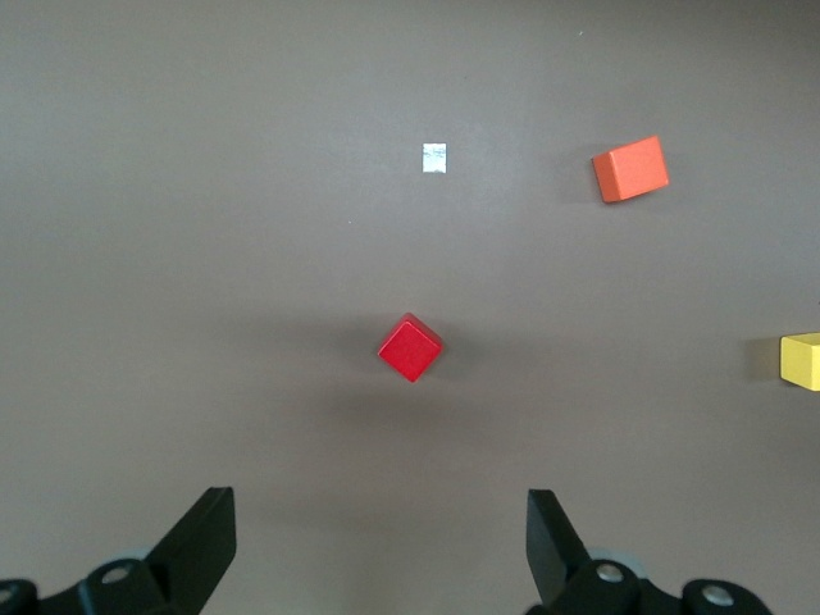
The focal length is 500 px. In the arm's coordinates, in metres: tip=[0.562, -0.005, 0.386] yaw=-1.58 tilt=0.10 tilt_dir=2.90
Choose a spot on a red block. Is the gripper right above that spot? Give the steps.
Red block: at (411, 346)
Where the gripper would land: (412, 303)
Offset right in the image ≈ -0.001 m
Offset up in the image ≈ -0.038 m
Image right, in the arm's axes = (cos(yaw), sin(yaw)) = (cos(-1.58), sin(-1.58)) = (-0.009, -1.000)
Image up, in the arm's axes = (-sin(yaw), cos(yaw)) = (1.000, -0.009)
Move = offset right × image right + offset up × image up = -0.001 × (-0.009, -1.000) + (-0.038) × (1.000, -0.009) = (-0.038, 0.001) m
Goal = tip + move = (0.562, -0.005) + (-0.038, 0.001) = (0.524, -0.004) m
Length of the move = √((-0.038)² + 0.001²) = 0.038 m
Lined up (within 0.02 m)? 0.038 ≥ 0.02, so no
